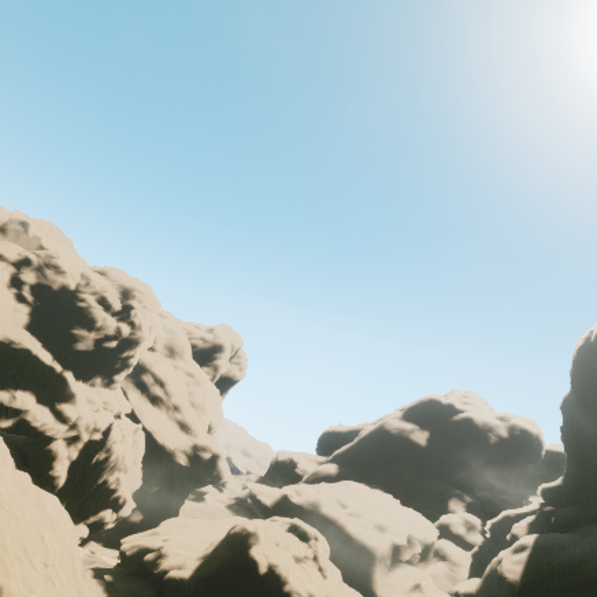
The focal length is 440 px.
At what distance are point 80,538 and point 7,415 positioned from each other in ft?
59.6

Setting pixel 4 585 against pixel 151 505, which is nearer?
pixel 4 585

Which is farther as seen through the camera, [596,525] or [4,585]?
[596,525]

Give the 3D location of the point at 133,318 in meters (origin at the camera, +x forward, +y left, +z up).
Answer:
(63.55, 24.69, -3.34)

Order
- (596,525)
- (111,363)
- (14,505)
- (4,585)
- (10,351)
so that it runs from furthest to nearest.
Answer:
(111,363)
(10,351)
(596,525)
(14,505)
(4,585)

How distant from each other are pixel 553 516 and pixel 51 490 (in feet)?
186

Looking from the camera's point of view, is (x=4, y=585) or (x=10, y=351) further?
(x=10, y=351)

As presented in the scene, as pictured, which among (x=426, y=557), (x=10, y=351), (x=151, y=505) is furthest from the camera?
(x=426, y=557)

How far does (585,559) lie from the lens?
3668 centimetres

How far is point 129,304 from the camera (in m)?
64.1

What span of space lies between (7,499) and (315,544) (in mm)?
35594

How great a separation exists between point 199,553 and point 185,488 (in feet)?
111

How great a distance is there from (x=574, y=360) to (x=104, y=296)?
60.5 m

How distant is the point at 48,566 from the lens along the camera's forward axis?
77.2 ft

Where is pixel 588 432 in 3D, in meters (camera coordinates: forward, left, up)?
(50.61, -32.76, -15.64)

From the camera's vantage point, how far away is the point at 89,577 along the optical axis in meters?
43.6

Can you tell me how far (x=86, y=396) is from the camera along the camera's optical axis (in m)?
55.4

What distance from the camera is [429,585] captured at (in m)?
36.8

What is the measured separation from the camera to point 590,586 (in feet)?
111

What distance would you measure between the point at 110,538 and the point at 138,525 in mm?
4679

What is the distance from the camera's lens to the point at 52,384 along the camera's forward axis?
52477 mm

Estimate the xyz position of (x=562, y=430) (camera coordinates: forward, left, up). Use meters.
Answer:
(54.35, -32.12, -16.67)

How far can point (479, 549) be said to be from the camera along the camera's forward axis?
184 ft
